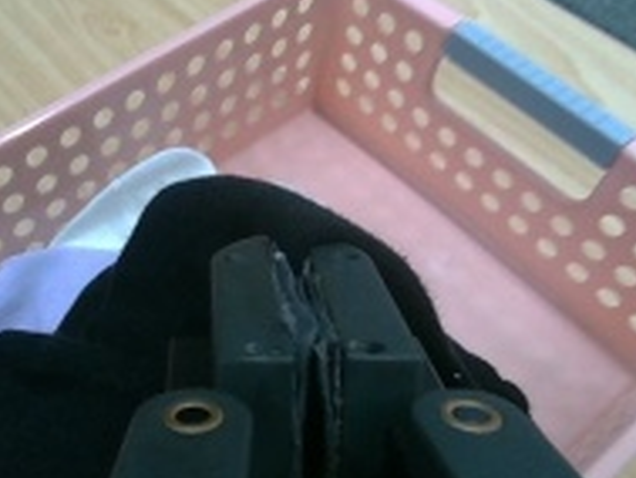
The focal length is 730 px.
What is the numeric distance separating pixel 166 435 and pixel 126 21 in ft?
1.241

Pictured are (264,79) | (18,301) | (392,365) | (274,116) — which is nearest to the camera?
(392,365)

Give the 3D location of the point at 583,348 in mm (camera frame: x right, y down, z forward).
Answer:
(106, 45, 312)

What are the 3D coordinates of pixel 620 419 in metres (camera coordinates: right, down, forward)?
(0.092, 0.055, 0.237)

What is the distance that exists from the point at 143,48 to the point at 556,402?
27.0 centimetres

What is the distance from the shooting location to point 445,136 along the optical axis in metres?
0.324

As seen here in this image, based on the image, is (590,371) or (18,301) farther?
(590,371)

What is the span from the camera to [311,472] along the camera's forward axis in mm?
84

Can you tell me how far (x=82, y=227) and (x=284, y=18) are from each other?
12.4 centimetres

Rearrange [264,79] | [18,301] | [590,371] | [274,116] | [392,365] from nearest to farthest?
1. [392,365]
2. [18,301]
3. [590,371]
4. [264,79]
5. [274,116]

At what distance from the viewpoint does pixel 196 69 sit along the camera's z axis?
11.66 inches

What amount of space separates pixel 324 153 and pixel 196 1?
132mm

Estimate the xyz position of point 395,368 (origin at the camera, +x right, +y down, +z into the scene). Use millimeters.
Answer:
(8, 14, 78)

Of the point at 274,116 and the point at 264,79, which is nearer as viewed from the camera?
the point at 264,79

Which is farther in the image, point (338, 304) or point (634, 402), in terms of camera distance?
point (634, 402)

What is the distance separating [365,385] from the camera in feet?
0.256

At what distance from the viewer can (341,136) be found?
36.6 centimetres

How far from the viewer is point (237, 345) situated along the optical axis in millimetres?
81

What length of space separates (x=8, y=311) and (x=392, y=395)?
241 mm

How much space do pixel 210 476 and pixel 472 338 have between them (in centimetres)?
26.0

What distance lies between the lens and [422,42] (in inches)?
12.18

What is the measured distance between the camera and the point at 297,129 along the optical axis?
0.366 meters

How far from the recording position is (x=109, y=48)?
392 millimetres
